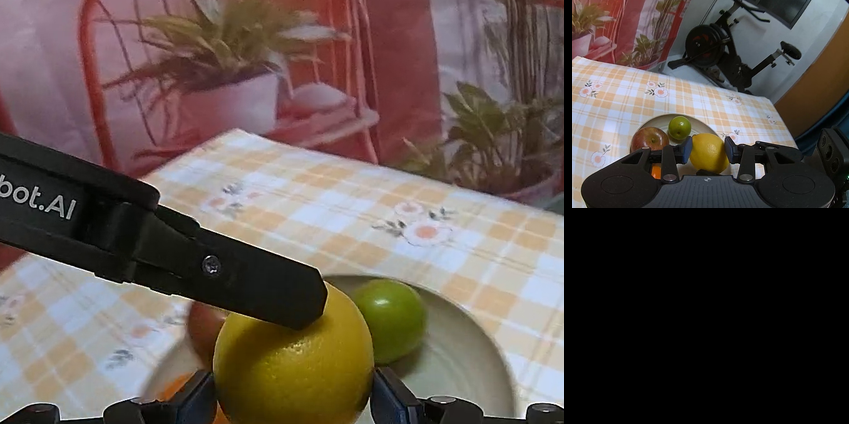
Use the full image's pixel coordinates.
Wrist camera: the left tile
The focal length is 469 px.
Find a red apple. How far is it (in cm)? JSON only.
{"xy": [203, 326], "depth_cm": 24.3}
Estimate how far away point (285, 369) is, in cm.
12.1
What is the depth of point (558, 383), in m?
0.22
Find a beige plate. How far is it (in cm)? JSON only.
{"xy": [490, 364], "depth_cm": 22.0}
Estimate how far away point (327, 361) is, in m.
0.12
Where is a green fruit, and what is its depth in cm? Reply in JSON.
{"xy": [393, 320], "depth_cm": 23.6}
